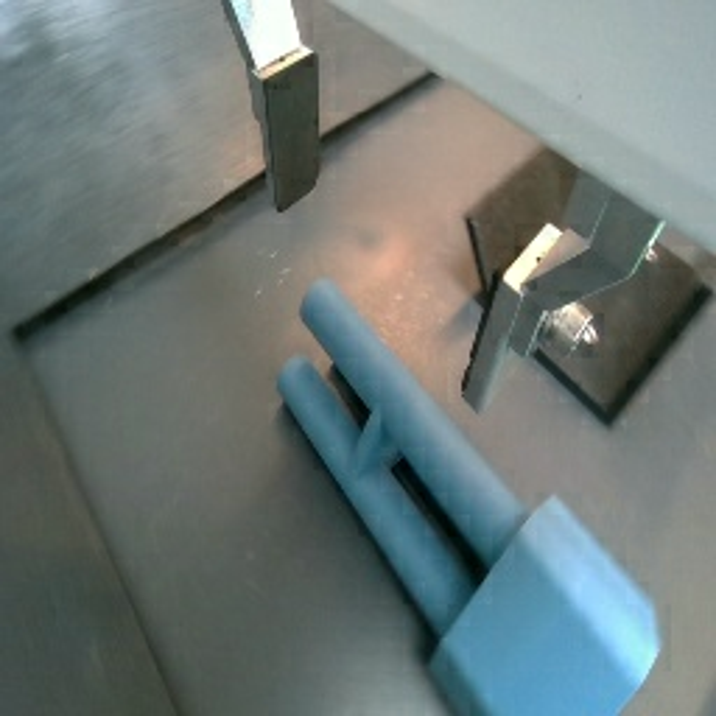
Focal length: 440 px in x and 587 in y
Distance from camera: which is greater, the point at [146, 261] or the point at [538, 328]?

the point at [146, 261]

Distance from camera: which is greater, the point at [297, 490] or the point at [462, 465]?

the point at [297, 490]

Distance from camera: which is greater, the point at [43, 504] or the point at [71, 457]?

the point at [71, 457]

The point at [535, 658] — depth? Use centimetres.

12.6 cm

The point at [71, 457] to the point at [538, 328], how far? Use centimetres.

19.8 cm

